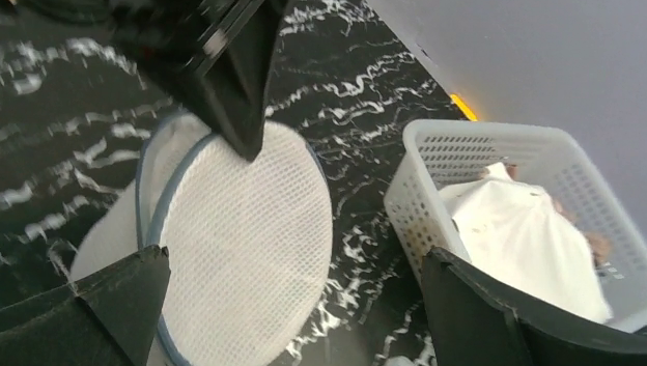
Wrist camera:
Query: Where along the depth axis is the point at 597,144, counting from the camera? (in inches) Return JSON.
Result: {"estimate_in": 26.2}
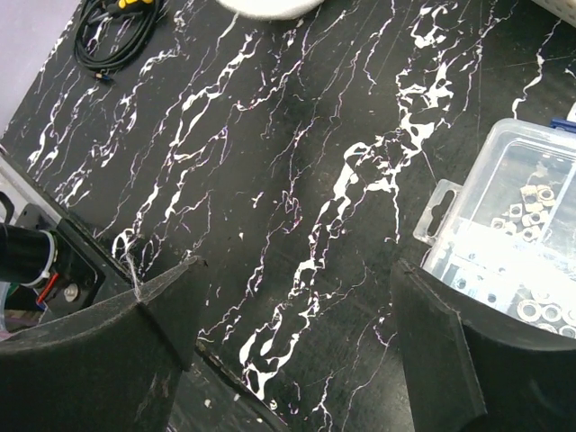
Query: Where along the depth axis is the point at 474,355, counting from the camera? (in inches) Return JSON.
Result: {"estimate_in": 2.7}
